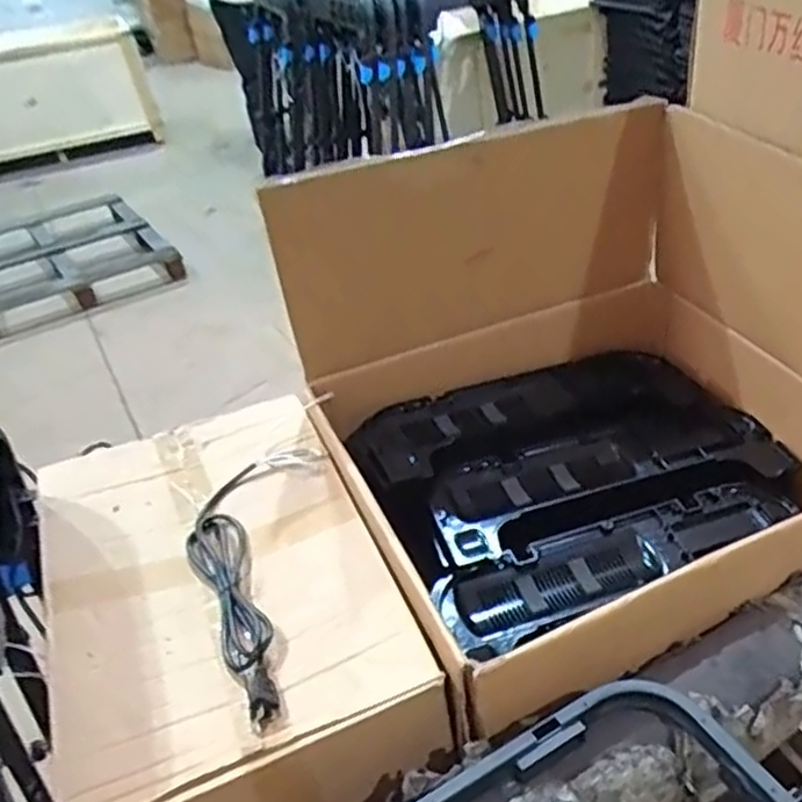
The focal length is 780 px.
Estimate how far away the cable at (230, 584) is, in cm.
84.4
